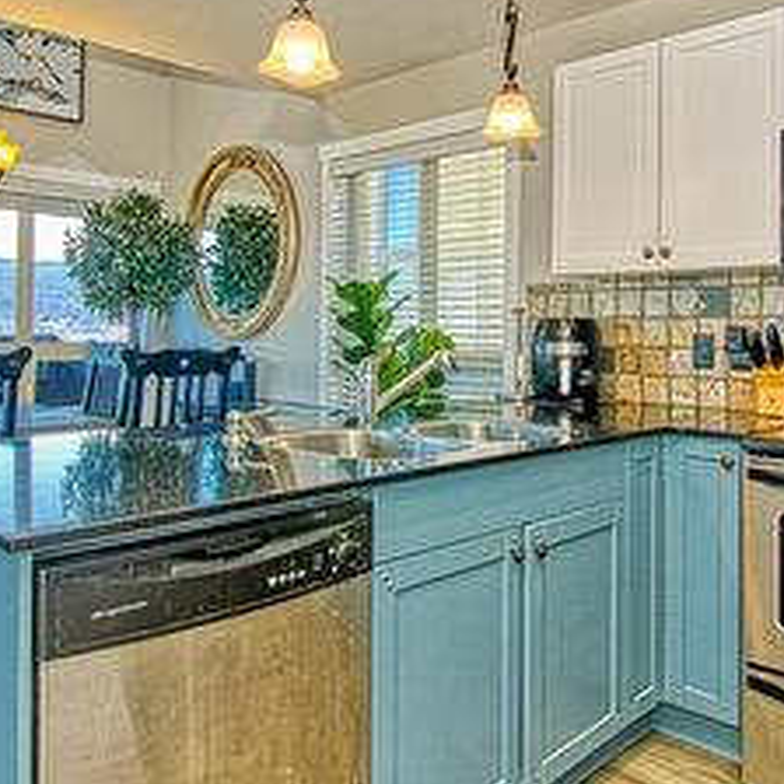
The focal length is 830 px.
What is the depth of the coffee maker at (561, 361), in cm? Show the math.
Endpoints: (565, 317), (565, 412)
Physical size ≈ 34.3 cm
Apparent size = 412 − 317 = 95 px
Depth = focal length × physical size ÷ apparent size = 830 × 34.3 ÷ 95 = 299.7 cm
